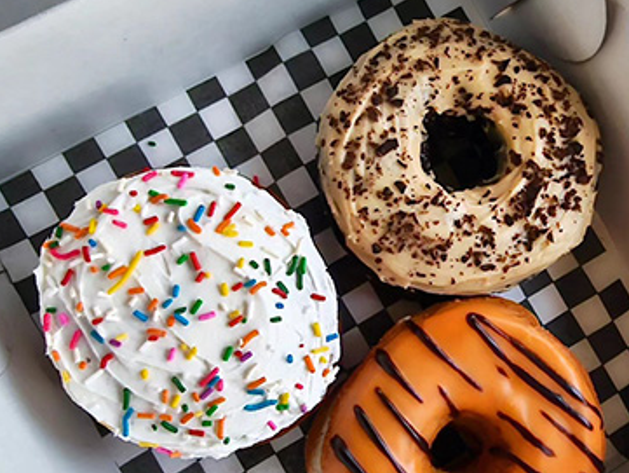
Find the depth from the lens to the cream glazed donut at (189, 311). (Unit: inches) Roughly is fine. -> About 14 in from the camera.
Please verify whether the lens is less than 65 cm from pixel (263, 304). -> yes
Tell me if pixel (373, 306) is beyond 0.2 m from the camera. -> yes
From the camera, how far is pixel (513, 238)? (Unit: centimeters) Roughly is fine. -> Roughly 39 cm from the viewpoint.
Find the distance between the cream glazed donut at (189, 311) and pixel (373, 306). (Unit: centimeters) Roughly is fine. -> approx 8 cm
